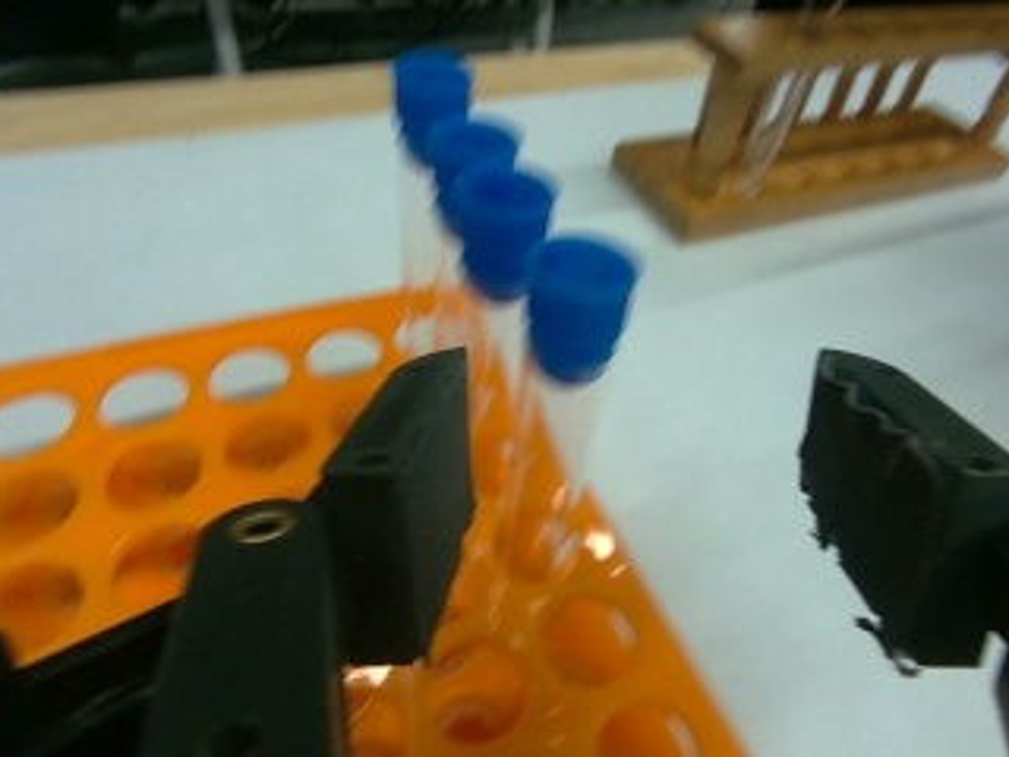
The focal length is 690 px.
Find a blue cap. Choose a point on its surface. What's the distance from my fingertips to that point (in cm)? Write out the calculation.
Where the fingertips would meet: at (635, 425), depth: about 11.4 cm
Blue cap: at (584, 272), depth: about 10.2 cm
Forward = object depth - fingertip depth = 10.2 - 11.4 = -1.2 cm
Right of the fingertips: about -0.8 cm
Down from the fingertips: about -2.3 cm
Total distance = sqrt(forward^2 + right^2 + down^2) = sqrt((-1.2)^2 + (-0.8)^2 + (-2.3)^2) = 2.7 cm
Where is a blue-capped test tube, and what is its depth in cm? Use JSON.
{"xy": [430, 70], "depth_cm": 13.7}
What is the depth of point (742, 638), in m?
0.188
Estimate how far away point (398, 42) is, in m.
1.866
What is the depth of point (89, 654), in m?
0.062
